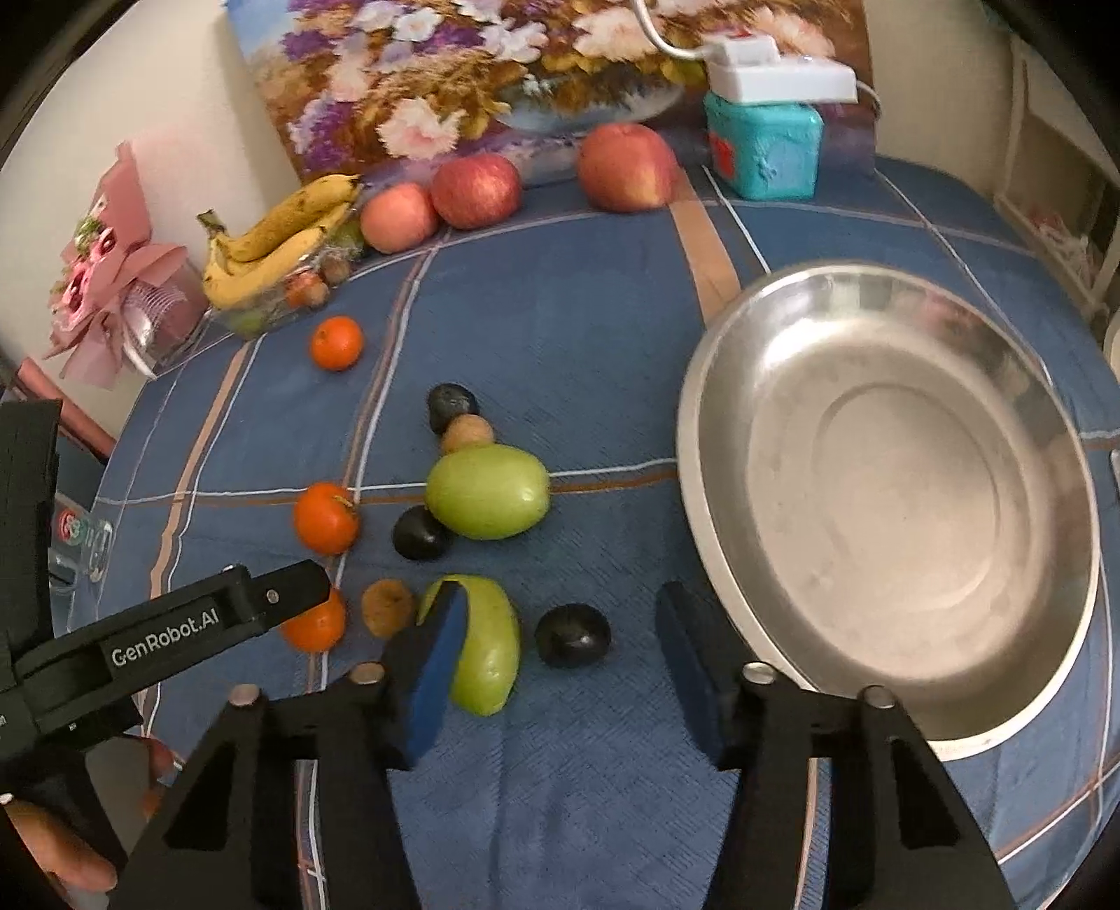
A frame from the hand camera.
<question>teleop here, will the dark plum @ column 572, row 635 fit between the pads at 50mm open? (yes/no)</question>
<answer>Yes.</answer>
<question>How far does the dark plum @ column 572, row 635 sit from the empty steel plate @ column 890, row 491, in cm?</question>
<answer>14.7cm.</answer>
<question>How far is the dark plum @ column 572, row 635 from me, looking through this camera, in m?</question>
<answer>0.137m.</answer>
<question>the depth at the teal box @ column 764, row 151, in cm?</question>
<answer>21.3cm.</answer>
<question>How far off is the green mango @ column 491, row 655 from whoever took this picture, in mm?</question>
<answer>134mm.</answer>
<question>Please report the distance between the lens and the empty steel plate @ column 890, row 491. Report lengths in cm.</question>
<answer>14.5cm.</answer>
